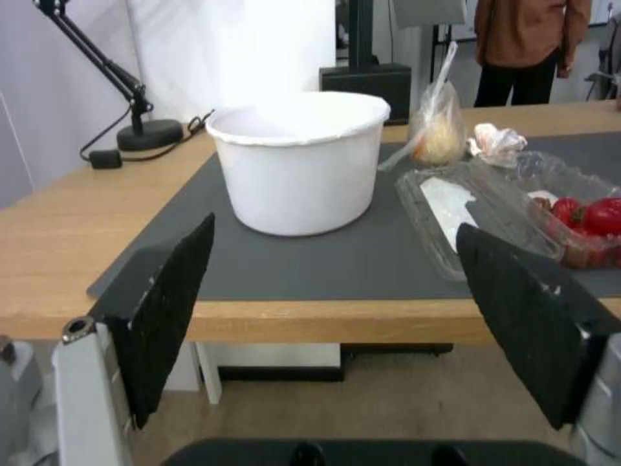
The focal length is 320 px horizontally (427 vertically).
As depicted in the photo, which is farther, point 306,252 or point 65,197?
point 65,197

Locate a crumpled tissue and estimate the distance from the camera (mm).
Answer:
(496,144), 490 mm

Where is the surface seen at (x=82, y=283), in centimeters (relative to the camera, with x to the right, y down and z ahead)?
(-22.6, 3.7, 30.7)

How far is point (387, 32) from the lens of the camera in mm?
2817

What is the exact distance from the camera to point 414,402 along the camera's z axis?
1156 mm

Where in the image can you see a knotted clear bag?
(438, 126)

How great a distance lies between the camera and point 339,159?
0.314 m

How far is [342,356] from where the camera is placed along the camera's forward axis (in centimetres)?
132.9

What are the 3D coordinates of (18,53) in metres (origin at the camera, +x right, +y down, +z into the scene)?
(-0.815, -0.376, 0.862)

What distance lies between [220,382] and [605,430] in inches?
53.41

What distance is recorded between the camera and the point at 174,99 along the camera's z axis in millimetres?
904

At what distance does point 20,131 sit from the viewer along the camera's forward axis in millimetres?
931

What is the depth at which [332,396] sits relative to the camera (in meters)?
1.205

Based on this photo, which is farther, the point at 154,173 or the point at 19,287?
the point at 154,173

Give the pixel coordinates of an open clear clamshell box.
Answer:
(492,213)

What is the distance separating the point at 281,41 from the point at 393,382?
1.001 metres

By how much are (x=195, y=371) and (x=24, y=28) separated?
96.0 centimetres

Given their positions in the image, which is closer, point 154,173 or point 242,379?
point 154,173

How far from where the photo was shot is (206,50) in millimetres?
852

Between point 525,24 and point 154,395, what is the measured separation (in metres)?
2.138
